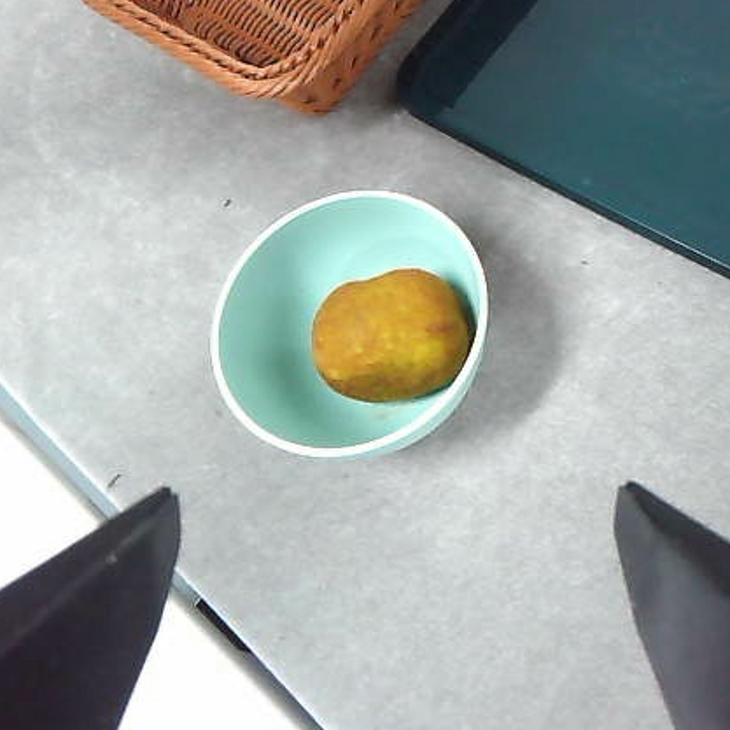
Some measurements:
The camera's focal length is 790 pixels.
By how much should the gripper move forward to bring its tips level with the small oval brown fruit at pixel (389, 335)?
19.9 centimetres.
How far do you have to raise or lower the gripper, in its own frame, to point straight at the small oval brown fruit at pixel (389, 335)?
5.2 centimetres down.
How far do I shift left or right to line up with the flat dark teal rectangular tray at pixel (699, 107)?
14.5 centimetres to the right.
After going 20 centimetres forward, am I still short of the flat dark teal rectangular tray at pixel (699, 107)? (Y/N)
Y.
